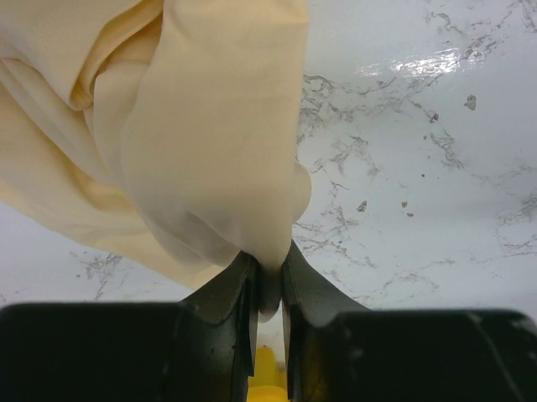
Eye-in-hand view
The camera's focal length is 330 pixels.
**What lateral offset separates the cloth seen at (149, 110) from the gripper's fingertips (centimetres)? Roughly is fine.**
6 centimetres left.

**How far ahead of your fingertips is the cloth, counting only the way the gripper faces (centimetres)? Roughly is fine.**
6 centimetres.

